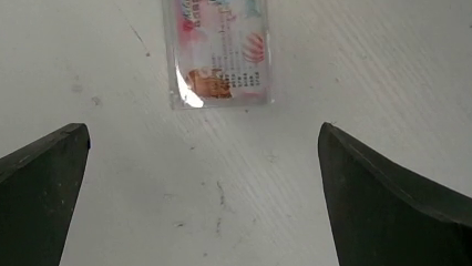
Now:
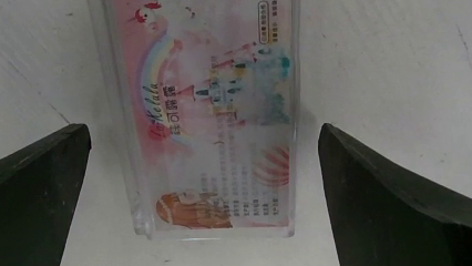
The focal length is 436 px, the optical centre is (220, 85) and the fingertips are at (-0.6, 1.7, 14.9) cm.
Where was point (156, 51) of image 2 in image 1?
out of view
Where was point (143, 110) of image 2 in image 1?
[180, 11]
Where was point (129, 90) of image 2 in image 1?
[174, 0]
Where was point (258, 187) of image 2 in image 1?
[246, 63]
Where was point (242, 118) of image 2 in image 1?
[234, 14]
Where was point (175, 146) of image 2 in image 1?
[197, 35]
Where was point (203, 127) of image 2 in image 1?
[213, 21]
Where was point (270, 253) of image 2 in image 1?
[260, 127]
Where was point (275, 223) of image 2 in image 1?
[258, 92]
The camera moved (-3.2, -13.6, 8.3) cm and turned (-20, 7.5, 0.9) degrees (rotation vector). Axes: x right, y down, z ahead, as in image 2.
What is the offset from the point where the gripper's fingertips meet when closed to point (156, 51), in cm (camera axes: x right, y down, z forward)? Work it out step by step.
Same point in image 1: out of view, so can't triangulate
Depth ≈ 13.0 cm
Right of the camera = (x - centre x) · depth / focal length = (156 - 220) · 13.0 / 436 = -1.9 cm
Down from the camera = (y - centre y) · depth / focal length = (51 - 85) · 13.0 / 436 = -1.0 cm
From the fingertips = (right, down, depth) - fingertips = (-1.9, -1.0, 13.0) - (-0.6, 1.7, 14.9) = (-1.3, -2.7, -1.9) cm
Between the fingers? no
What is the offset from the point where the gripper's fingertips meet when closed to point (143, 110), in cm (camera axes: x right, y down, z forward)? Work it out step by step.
Same point in image 1: (180, 11)
Lens distortion: small
Without the rotation = (180, 11) rotated by (20, -7.5, -0.9) degrees = (109, -166)
Shift in y = -166 - 110 = -276 px
Pixels from centre = -166 - 85 = -251 px
Depth = (focal length · move down - pixels from centre · move ahead) / shift = (436 · (-13.6) - (-251) · 8.3) / (-276) = (-5929.6 - (-2083.3)) / (-276) = -3846.3 / (-276) = 13.9 cm
Right of the camera = (x - centre x) · depth / focal length = (143 - 220) · 13.9 / 436 = -2.5 cm
Down from the camera = (y - centre y) · depth / focal length = (110 - 85) · 13.9 / 436 = 0.8 cm
From the fingertips = (right, down, depth) - fingertips = (-2.5, 0.8, 13.9) - (-0.6, 1.7, 14.9) = (-1.9, -0.9, -1.0) cm
Between the fingers? maybe
